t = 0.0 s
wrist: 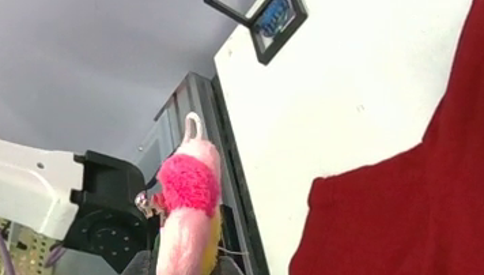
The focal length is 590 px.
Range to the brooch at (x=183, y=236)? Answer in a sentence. The camera is separated from the brooch at (x=183, y=236) by 118 millimeters.
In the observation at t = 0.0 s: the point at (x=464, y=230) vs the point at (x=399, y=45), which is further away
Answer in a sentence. Of the point at (x=464, y=230) and the point at (x=399, y=45), the one sitting further away is the point at (x=399, y=45).
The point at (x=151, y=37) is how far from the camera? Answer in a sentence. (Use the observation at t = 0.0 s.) In camera coordinates, the point at (x=151, y=37) has a depth of 753 millimeters.
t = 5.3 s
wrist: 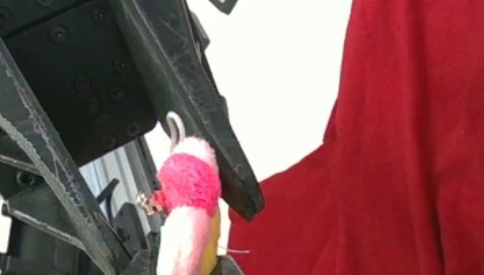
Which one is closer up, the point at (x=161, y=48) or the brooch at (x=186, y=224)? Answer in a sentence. Of the point at (x=161, y=48) and the brooch at (x=186, y=224), the shallower in depth is the brooch at (x=186, y=224).
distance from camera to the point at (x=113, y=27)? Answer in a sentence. Measured from the camera, the point at (x=113, y=27) is 195 millimeters away.
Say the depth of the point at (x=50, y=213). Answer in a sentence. From the viewpoint of this photo, the point at (x=50, y=213) is 182 millimeters away.
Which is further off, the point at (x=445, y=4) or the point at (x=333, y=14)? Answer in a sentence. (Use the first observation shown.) Of the point at (x=445, y=4) and the point at (x=333, y=14), the one with the larger depth is the point at (x=333, y=14).
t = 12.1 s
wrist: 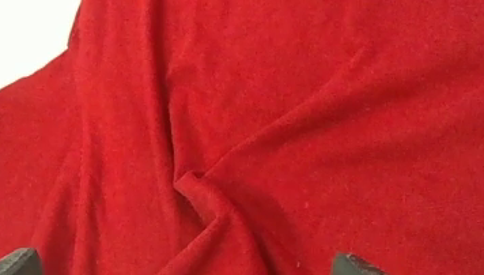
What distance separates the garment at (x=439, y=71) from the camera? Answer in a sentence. Looking through the camera, the garment at (x=439, y=71) is about 296 millimeters away.
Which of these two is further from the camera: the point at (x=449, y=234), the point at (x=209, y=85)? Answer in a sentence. In this photo, of the point at (x=449, y=234) and the point at (x=209, y=85), the more distant one is the point at (x=209, y=85).
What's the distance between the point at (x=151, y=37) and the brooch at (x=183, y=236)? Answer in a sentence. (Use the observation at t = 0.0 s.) Measured in 3D, the distance from the point at (x=151, y=37) to the brooch at (x=183, y=236) is 659 millimeters.
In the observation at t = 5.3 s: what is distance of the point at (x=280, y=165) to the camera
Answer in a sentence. From where the picture was taken, the point at (x=280, y=165) is about 463 millimeters away.
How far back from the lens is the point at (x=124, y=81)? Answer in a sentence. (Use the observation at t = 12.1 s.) The camera sees the point at (x=124, y=81) at a depth of 389 millimeters.
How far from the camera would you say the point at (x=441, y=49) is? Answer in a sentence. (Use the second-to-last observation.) The range from the camera to the point at (x=441, y=49) is 370 millimeters.
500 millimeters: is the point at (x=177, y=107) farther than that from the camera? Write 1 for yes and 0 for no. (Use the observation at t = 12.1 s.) 0
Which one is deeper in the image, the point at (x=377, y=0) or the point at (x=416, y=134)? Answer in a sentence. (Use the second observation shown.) Between the point at (x=377, y=0) and the point at (x=416, y=134), the one that lies farther from the camera is the point at (x=377, y=0).
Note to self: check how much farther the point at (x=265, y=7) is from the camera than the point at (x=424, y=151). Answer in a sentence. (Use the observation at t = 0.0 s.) The extra depth of the point at (x=265, y=7) over the point at (x=424, y=151) is 289 millimeters.
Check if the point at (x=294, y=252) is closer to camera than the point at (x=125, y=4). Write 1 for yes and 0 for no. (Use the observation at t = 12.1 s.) 1
